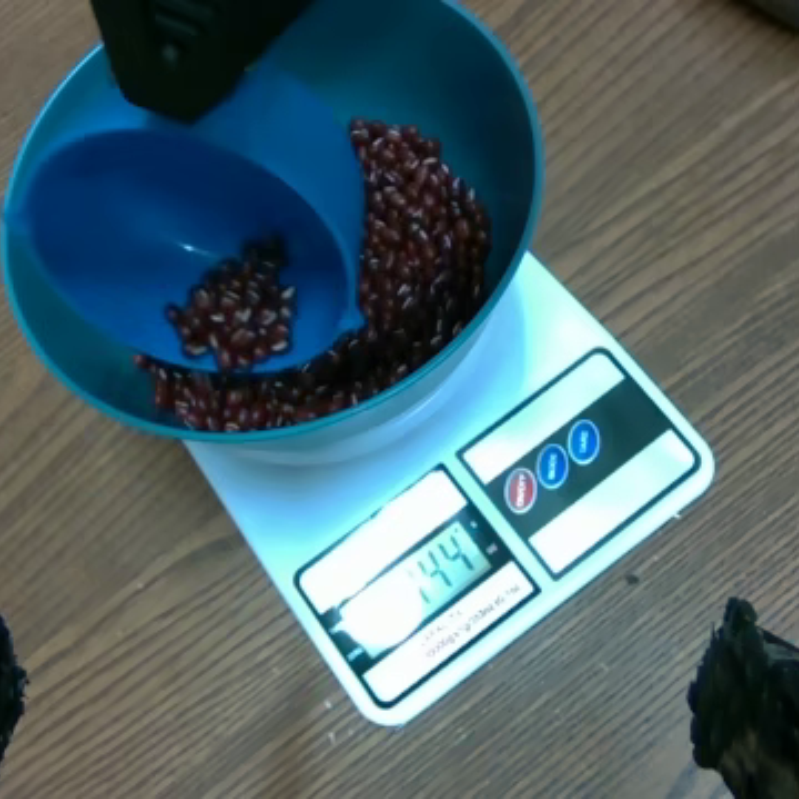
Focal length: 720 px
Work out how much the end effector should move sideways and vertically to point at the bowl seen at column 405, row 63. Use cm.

1.2 to the right, 6.8 up

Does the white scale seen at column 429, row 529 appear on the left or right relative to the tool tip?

right

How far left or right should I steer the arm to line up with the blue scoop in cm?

5.1 to the left

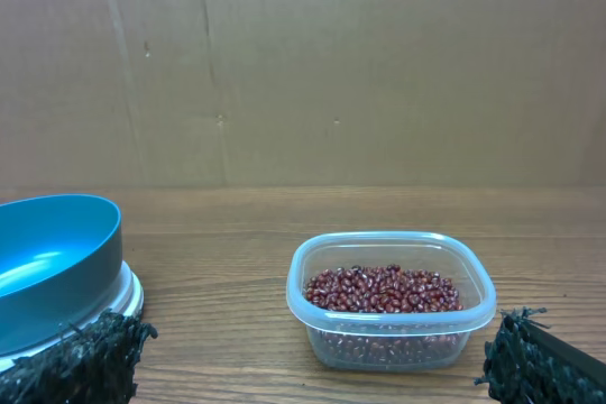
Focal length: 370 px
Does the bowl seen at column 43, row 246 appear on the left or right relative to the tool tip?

left

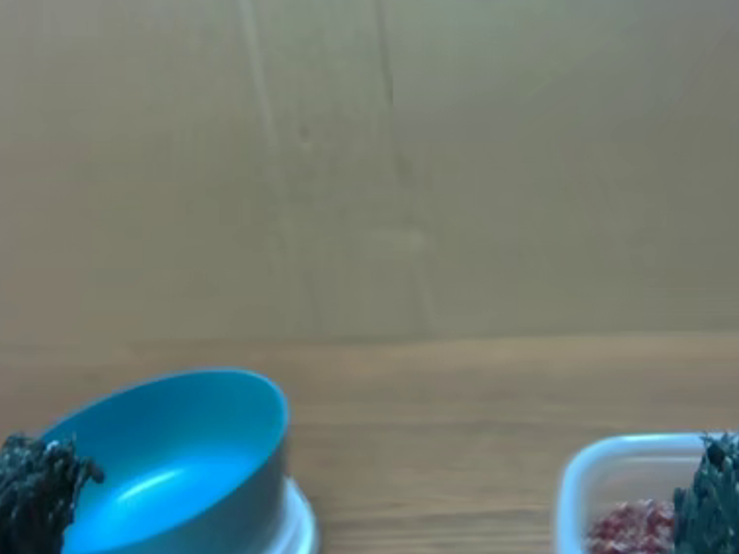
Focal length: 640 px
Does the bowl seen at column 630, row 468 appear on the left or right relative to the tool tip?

right

